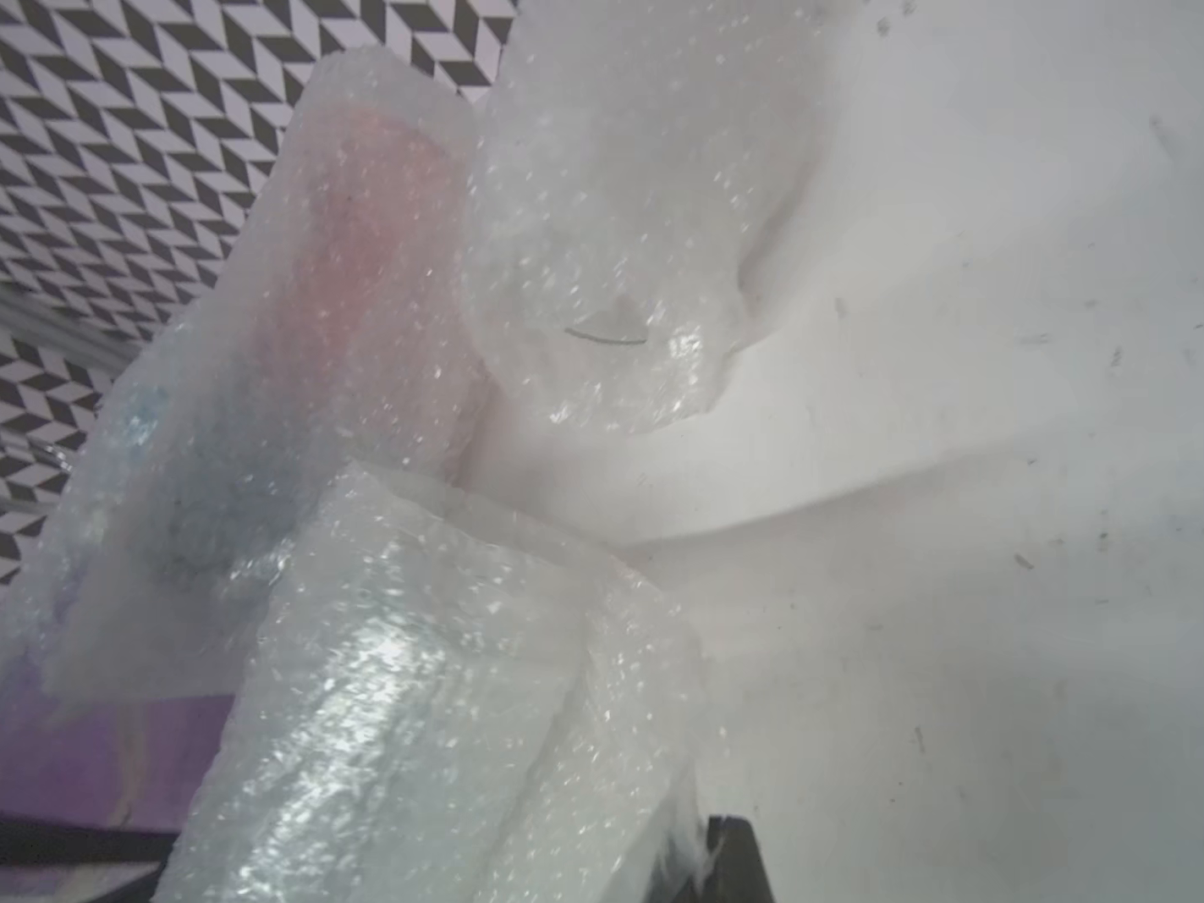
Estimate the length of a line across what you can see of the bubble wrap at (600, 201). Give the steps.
Real size ≈ 10.1 cm
Edge pixels: (472, 188), (768, 220)
Apparent size = √((768 - 472)² + (220 - 188)²) = 298 px
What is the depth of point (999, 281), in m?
0.166
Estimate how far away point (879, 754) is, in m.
0.144
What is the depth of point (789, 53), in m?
0.214
